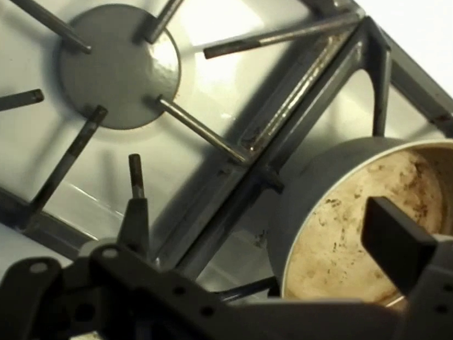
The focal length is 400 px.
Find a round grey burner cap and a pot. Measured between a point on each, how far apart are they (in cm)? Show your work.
Round grey burner cap: at (118, 78), depth ≈ 26.2 cm
Pot: at (444, 177), depth ≈ 28.1 cm
Difference in the image plane ≈ 23.4 cm
Depth difference = 28.1 − 26.2 = 1.9 cm
Total distance = √(difference in the image plane² + depth difference²) = √(23.4² + 1.9²) = 23.5 cm
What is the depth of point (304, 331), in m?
0.09
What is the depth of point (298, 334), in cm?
8.6
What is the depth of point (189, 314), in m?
0.08
